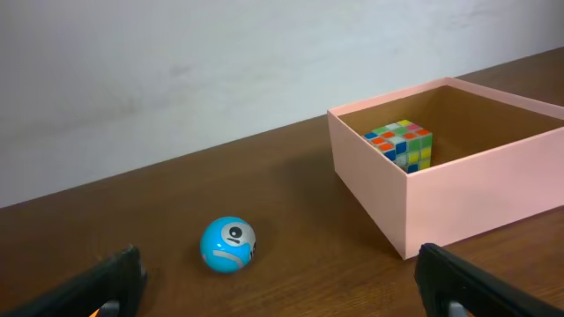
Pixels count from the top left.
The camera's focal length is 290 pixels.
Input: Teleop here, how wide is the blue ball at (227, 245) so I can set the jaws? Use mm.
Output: 56 millimeters
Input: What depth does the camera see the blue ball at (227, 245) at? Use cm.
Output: 28.3 centimeters
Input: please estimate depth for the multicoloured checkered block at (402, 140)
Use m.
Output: 0.367 meters
